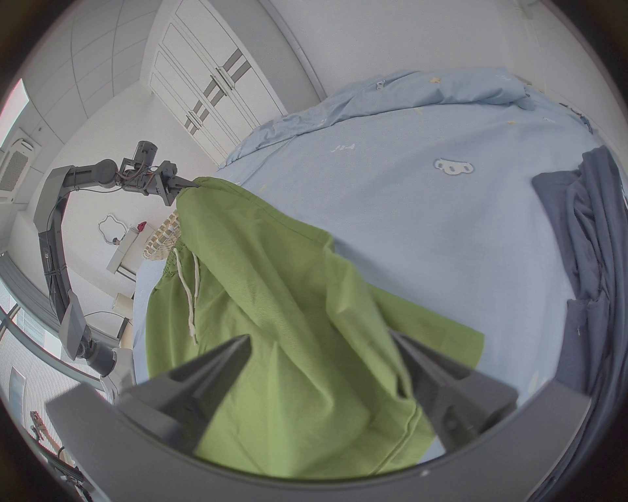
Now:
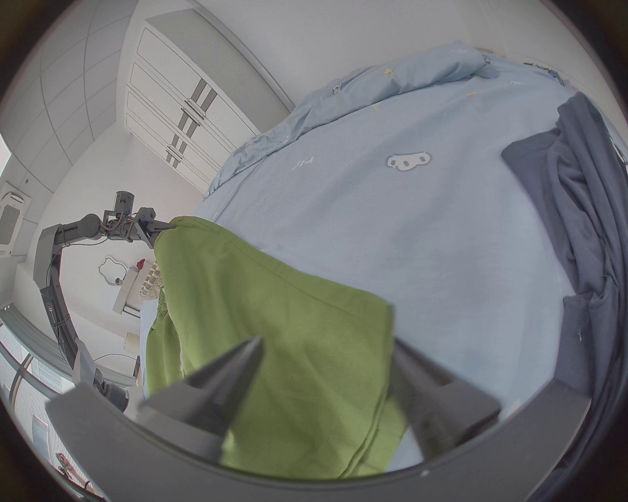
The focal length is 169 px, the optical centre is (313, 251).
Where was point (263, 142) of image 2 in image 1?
[294, 122]
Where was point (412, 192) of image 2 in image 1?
[458, 195]
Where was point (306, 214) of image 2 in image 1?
[352, 195]
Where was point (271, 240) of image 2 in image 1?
[311, 214]
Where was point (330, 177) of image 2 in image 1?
[376, 166]
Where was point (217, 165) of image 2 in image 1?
[236, 138]
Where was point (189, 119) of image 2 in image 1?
[217, 87]
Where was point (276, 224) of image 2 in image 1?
[317, 199]
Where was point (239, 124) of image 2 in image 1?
[267, 101]
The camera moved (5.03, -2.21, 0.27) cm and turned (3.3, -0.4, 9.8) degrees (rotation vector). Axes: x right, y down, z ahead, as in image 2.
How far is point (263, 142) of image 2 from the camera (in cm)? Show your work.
Same point in image 1: (294, 122)
Lens distortion: too large to triangulate
Depth ≈ 60.6 cm
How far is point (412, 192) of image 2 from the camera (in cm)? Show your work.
Same point in image 1: (458, 195)
Lens distortion: too large to triangulate
Depth ≈ 14.3 cm
